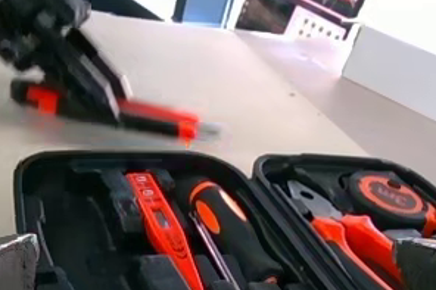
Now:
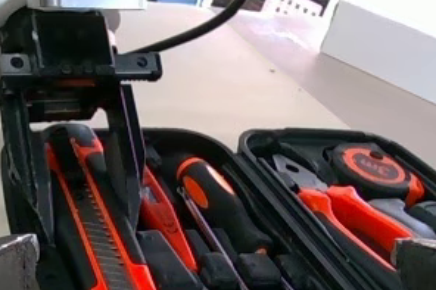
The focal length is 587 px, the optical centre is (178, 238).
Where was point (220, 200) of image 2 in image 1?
[231, 226]
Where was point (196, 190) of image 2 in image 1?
[208, 215]
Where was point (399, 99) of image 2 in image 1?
[420, 126]
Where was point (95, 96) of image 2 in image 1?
moved
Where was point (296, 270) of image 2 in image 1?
out of view
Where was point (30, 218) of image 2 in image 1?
hidden
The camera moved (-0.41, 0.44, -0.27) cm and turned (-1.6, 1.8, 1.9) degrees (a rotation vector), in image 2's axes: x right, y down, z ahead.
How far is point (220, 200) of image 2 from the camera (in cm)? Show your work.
Same point in image 1: (231, 226)
Lens distortion: small
With the camera's turn undone = (231, 226) rotated by (1.6, -1.8, -1.9) degrees = (212, 208)
Parallax in x = 212 − 220 = -8 px, too small to triangulate
Depth by eye ≈ 30.2 cm
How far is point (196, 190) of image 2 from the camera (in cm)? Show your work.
Same point in image 1: (208, 215)
Lens distortion: small
With the camera's turn undone = (208, 215) rotated by (1.6, -1.8, -1.9) degrees = (189, 198)
Parallax in y = 198 − 190 = 8 px, too small to triangulate
Depth by eye ≈ 31.1 cm
